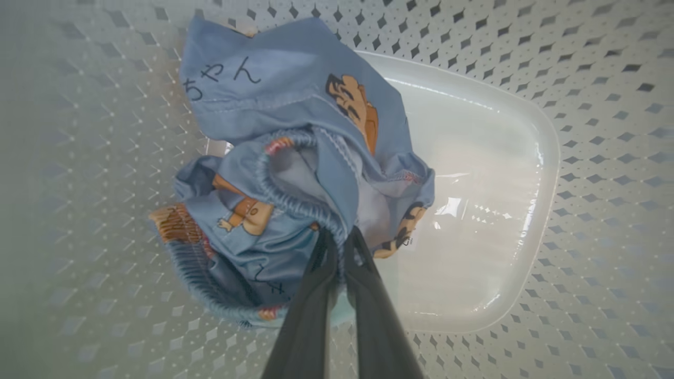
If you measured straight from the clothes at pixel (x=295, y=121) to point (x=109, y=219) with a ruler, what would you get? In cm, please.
About 9.8 cm
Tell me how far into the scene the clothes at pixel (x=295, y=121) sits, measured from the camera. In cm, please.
About 10.6 cm
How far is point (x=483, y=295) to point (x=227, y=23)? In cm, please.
About 24.1 cm
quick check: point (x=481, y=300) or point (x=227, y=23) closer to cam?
Point (x=227, y=23)
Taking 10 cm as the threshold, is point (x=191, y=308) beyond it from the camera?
Yes
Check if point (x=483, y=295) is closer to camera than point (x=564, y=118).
No
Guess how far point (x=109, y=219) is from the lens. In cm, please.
About 11.6 cm
